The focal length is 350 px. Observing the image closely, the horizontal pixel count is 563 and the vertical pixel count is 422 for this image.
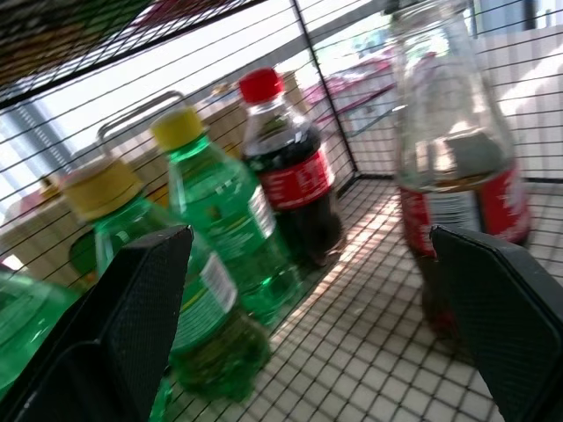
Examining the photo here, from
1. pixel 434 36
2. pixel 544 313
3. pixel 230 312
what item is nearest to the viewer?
pixel 544 313

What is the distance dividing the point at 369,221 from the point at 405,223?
165mm

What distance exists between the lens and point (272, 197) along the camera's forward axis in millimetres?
249

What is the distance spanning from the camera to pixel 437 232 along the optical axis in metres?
0.099

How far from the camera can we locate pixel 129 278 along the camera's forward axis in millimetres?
67

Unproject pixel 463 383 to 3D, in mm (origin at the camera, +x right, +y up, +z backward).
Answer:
(100, -95, -189)

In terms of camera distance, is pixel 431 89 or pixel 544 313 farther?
pixel 431 89

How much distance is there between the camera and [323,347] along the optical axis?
247 millimetres

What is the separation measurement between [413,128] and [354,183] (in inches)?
10.02

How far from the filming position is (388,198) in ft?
1.200

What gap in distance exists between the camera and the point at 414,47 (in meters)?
0.144

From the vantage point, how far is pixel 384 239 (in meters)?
0.313

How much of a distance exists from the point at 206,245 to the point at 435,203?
0.396ft

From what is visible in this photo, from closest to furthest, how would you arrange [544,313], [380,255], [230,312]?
[544,313]
[230,312]
[380,255]

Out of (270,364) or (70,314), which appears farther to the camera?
(270,364)

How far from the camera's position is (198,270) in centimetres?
18.2

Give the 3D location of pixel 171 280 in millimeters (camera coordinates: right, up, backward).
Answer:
(-27, -17, -85)

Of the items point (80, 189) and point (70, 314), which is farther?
point (80, 189)

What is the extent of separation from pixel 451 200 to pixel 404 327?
0.113 metres

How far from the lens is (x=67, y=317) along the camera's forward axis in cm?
6.1

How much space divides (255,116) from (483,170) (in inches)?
5.62

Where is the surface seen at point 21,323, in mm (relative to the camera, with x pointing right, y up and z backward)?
(-114, -49, -151)

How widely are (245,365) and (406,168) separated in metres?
0.158
